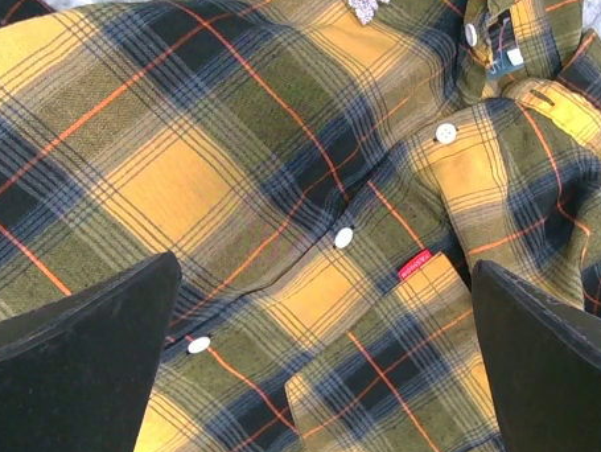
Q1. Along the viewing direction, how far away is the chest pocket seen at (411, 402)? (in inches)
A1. I'd estimate 13.1 in.

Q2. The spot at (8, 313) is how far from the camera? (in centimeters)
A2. 24.4 cm.

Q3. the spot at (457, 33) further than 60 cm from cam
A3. no

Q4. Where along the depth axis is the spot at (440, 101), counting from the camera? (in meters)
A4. It's 0.317 m away.

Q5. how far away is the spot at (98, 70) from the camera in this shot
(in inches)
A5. Maybe 9.4 in.

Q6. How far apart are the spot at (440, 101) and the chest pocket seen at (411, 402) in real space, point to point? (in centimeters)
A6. They're about 19.4 cm apart.

